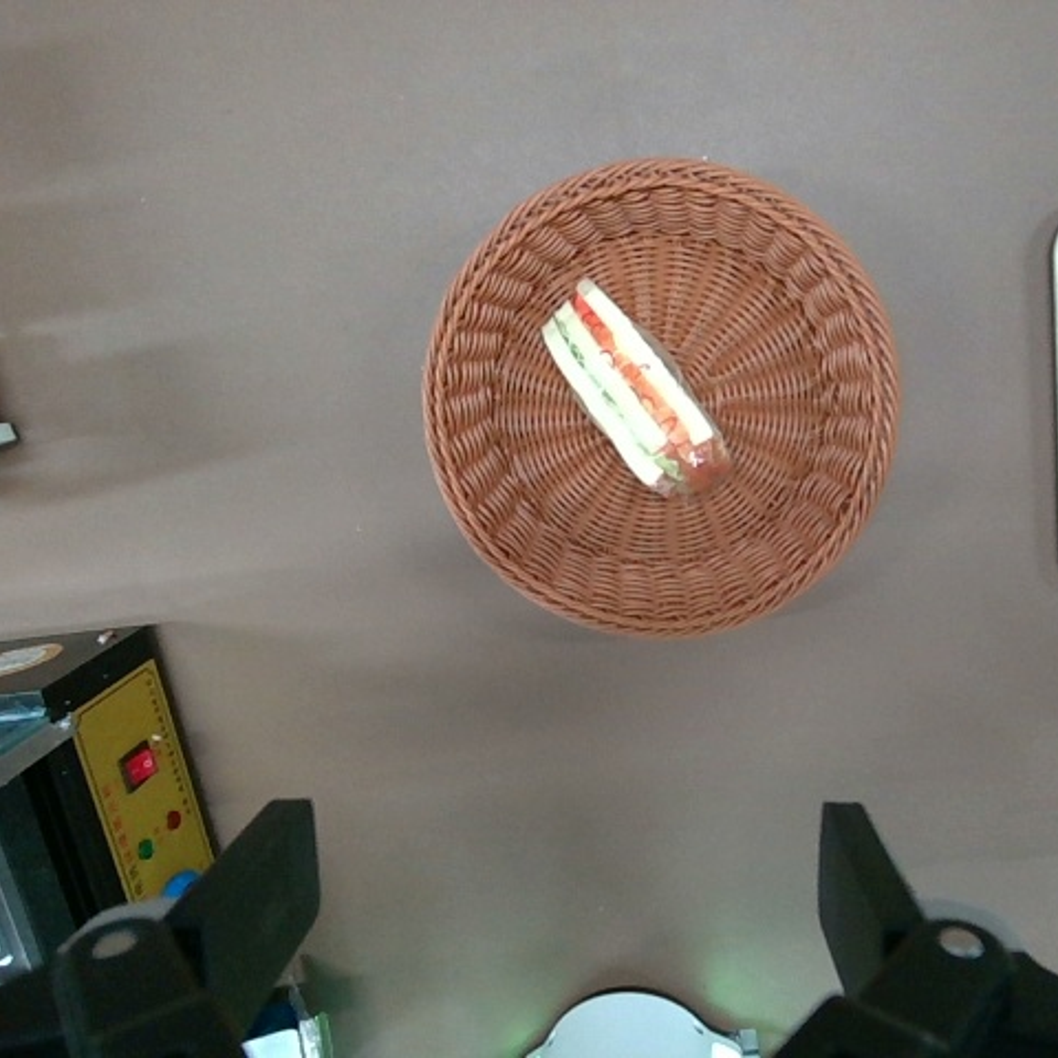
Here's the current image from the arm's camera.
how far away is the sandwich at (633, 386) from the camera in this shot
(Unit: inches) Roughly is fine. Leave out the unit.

19

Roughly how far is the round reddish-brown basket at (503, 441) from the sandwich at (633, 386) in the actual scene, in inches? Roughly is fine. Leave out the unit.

5

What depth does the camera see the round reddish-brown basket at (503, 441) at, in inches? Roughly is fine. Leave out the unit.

23

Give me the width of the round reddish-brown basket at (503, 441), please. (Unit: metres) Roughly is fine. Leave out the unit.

0.29

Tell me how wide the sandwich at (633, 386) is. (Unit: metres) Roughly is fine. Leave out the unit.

0.05

